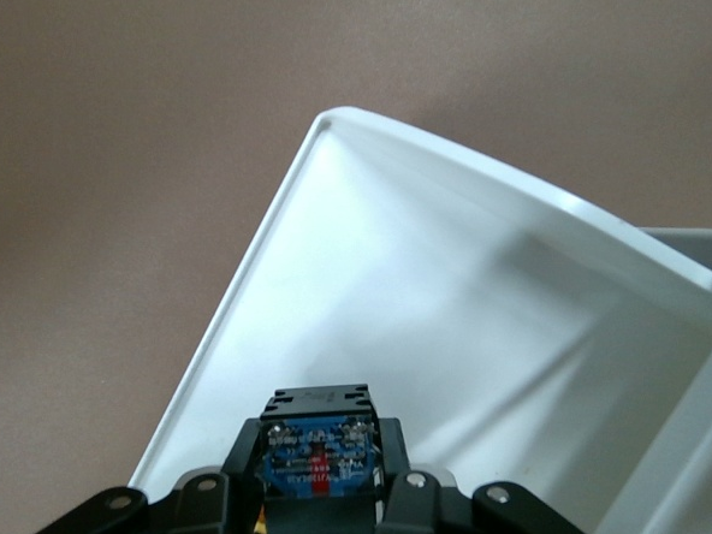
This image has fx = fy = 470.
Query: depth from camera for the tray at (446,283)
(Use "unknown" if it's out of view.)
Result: roughly 22.0 cm
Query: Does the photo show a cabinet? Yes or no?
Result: no
